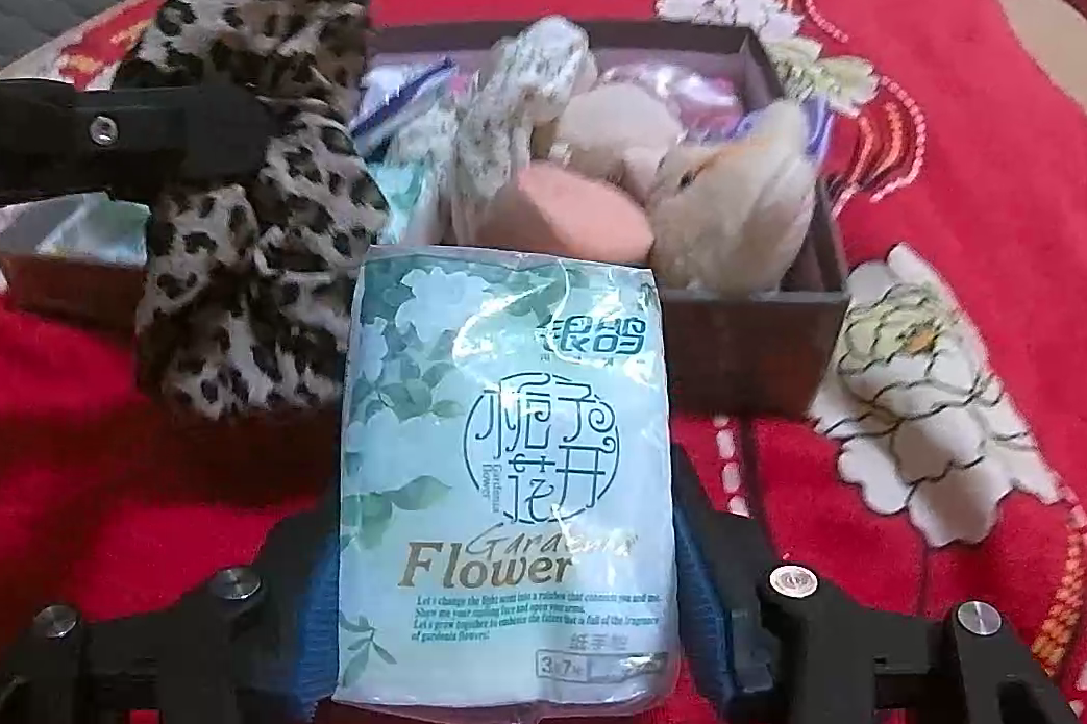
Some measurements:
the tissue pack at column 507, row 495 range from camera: 3.6 inches
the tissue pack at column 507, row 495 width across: 2.0 inches
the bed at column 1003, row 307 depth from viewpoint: 7.2 inches
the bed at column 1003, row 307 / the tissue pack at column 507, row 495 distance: 7.7 inches
